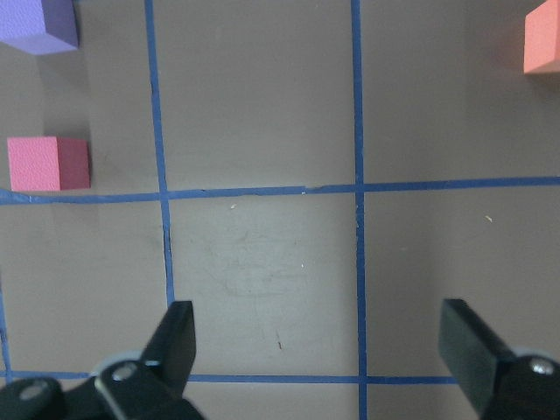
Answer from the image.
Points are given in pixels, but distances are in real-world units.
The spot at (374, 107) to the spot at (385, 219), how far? About 13.1 centimetres apart.
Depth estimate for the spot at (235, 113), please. Close to 48.7 centimetres.
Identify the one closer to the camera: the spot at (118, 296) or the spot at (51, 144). The spot at (51, 144) sits closer.
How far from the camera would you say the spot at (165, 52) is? I'd estimate 48.6 centimetres.
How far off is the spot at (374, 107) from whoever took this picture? About 47.1 centimetres.
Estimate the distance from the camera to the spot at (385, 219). It's about 48.5 centimetres away.
